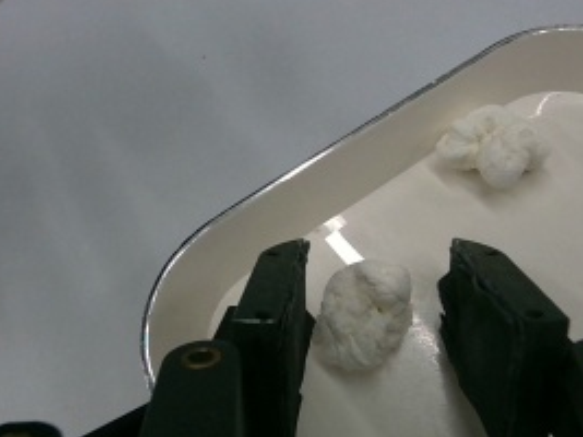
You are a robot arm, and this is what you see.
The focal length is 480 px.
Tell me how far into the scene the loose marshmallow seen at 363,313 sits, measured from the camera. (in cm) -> 10.6 cm
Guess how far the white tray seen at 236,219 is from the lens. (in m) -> 0.118 m
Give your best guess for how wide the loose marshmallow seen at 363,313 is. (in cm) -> 2.1 cm
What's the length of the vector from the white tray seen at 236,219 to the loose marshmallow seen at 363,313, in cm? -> 3.9 cm
